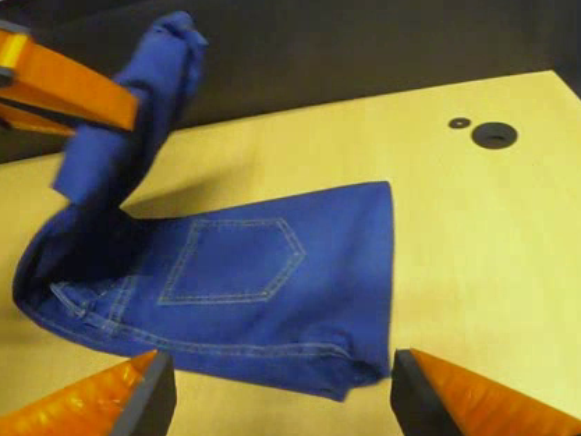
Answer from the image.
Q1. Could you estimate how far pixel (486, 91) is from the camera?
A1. 54.9 centimeters

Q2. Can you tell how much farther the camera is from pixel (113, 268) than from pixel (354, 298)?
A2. 9.3 centimeters

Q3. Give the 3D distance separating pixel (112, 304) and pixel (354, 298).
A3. 23.4 centimeters

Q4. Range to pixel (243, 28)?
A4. 49.9 centimeters

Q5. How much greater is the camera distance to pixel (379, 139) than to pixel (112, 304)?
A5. 11.5 centimeters

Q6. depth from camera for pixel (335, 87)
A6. 58.4 centimeters

